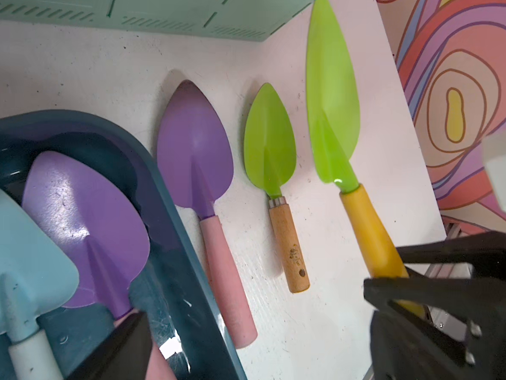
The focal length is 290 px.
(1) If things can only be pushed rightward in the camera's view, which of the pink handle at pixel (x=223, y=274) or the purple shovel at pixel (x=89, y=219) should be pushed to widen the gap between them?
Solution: the pink handle
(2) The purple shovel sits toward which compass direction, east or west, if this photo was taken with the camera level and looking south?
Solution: east
